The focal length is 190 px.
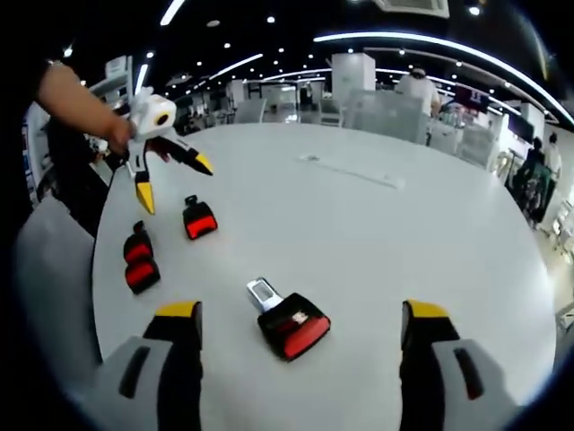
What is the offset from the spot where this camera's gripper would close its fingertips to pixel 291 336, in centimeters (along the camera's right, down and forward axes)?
(-0.6, 2.8, 0.2)

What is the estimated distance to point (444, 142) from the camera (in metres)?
1.789

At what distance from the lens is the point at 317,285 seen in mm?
195

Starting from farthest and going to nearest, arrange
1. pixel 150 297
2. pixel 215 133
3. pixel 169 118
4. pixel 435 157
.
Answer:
pixel 215 133
pixel 435 157
pixel 169 118
pixel 150 297

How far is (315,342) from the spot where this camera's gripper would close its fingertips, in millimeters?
47

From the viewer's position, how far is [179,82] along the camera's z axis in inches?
160.26

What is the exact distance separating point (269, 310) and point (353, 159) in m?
0.485

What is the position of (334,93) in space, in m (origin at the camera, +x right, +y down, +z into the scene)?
(1.060, -3.314, 4.115)

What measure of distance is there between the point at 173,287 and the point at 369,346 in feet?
0.747

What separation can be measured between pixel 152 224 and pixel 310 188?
13.08 inches

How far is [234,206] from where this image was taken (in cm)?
33.3

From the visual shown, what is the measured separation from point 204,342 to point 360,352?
146 millimetres

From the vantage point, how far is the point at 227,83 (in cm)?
490.6

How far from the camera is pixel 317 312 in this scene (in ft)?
0.470

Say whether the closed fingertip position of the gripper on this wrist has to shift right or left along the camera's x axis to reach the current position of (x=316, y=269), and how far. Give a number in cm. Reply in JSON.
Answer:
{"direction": "right", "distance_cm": 2.2}

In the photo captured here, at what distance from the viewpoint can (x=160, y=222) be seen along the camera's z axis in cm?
30.6

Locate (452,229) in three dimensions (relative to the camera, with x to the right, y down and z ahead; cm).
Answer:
(28.0, 1.7, 24.8)

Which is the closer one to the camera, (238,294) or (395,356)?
(395,356)

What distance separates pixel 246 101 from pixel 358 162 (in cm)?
159.4

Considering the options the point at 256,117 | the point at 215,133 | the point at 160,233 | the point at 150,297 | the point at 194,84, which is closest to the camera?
the point at 150,297

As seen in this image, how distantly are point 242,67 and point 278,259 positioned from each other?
708.0 centimetres

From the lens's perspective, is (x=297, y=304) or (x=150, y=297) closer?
(x=297, y=304)

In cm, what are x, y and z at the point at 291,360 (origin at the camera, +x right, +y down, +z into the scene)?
(-0.2, 11.9, 12.9)

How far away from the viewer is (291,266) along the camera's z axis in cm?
21.8

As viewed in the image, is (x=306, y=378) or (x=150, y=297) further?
(x=150, y=297)

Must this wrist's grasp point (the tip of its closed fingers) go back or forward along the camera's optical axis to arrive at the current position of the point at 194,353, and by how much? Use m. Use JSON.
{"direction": "back", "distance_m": 0.067}

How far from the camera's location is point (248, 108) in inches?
58.63
